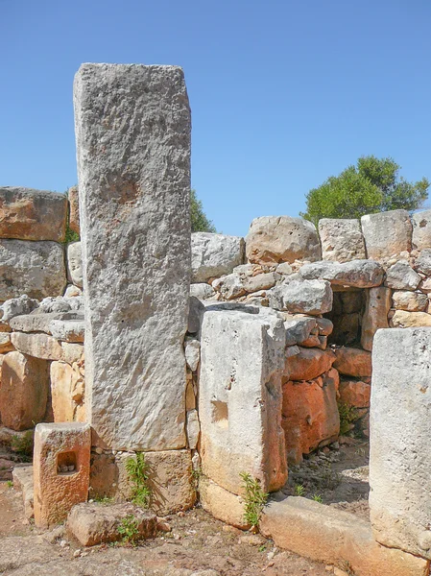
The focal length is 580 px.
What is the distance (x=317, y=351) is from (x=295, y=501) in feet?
7.81

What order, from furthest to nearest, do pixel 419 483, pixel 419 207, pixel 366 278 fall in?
1. pixel 419 207
2. pixel 366 278
3. pixel 419 483

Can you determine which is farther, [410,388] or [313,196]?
[313,196]

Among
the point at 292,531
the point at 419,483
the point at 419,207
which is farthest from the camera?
the point at 419,207

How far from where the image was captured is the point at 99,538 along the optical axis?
13.0ft

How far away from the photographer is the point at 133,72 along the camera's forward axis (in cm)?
447

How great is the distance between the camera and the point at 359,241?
7340mm

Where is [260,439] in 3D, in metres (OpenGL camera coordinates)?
(0.32, -1.06, -4.07)

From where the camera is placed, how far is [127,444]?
4.59m

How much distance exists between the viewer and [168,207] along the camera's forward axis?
4535 millimetres

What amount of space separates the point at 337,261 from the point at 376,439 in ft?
13.3

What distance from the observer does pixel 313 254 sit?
730 centimetres

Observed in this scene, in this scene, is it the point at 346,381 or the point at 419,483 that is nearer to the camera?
the point at 419,483

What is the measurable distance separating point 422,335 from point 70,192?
5185mm

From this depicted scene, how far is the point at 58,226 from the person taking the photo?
23.9 ft

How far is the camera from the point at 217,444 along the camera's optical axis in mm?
4414

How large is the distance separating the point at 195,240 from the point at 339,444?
119 inches

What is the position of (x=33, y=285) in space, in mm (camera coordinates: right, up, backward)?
(-2257, 30, -7184)

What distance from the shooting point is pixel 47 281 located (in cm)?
725

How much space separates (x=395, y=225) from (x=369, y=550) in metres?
4.62

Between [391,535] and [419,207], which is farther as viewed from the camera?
[419,207]

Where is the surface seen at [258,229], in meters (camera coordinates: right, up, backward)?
(0.54, 0.73, -7.27)

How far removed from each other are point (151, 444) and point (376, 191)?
1742cm
